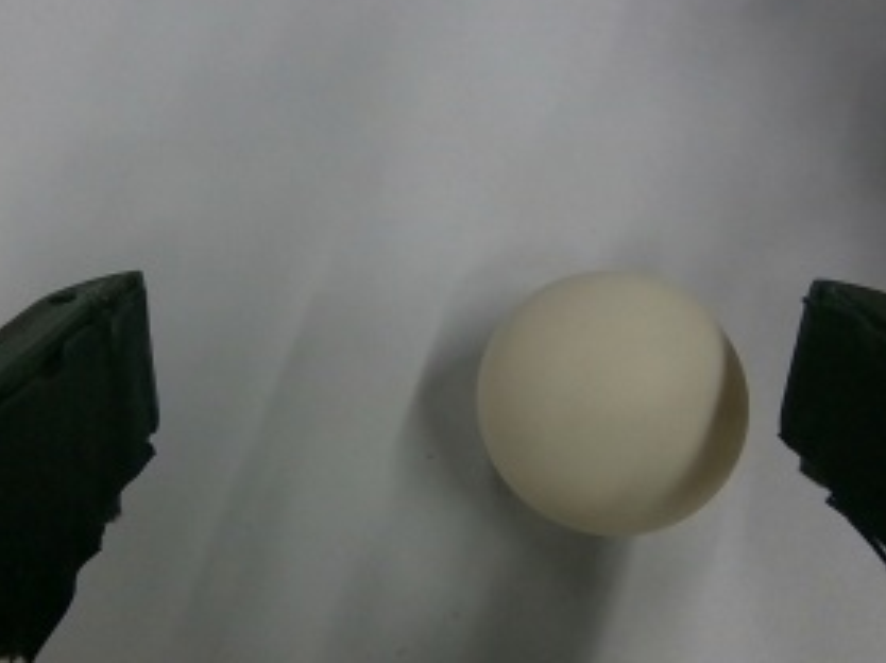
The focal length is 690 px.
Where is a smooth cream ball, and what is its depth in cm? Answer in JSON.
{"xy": [613, 384], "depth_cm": 9.1}
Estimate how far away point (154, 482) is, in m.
0.12
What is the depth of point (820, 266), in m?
0.14
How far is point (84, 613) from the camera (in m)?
0.11
